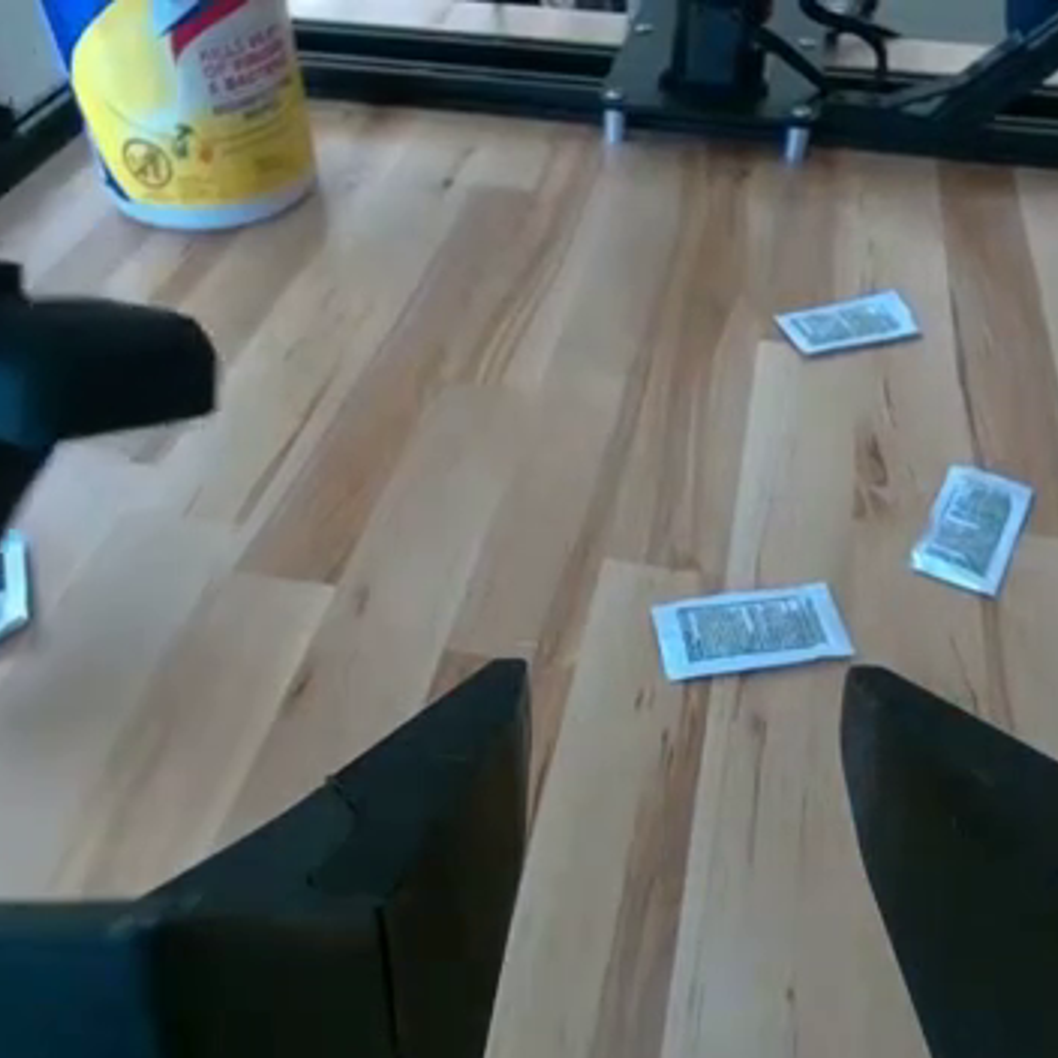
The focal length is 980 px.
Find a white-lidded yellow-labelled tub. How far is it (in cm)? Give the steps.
Location: (184, 76)
Edge pixels: (85, 114), (305, 114)
Apparent size = 305 - 85 = 220 px
Actual size ≈ 10.0 cm
Depth = focal length · actual size / apparent size = 980 · 10.0 / 220 = 44.5 cm
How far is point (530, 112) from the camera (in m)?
0.593
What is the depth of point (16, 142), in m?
0.524
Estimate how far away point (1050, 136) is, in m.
0.552
